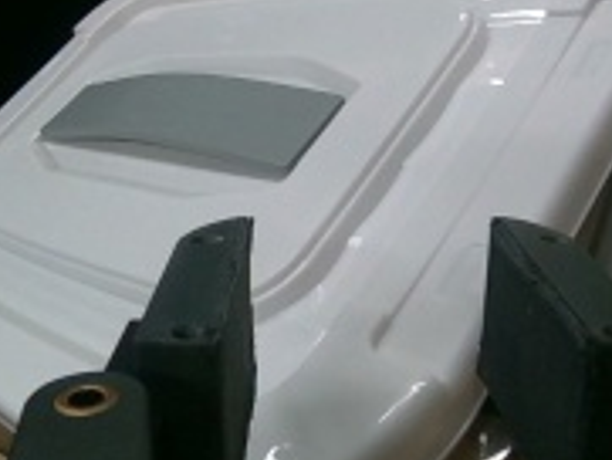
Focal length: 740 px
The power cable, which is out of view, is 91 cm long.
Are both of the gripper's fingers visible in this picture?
Yes, one finger is on the left and the other is on the right.
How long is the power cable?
91 cm
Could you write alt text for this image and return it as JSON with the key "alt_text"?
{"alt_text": "Two dark gripper fingers in front of a glossy white plastic surface with a raised border and a gray panel."}
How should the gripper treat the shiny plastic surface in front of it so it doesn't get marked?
Approach it slowly and touch it gently, since a glossy finish can scratch easily.
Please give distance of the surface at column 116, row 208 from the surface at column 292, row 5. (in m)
around 0.084 m
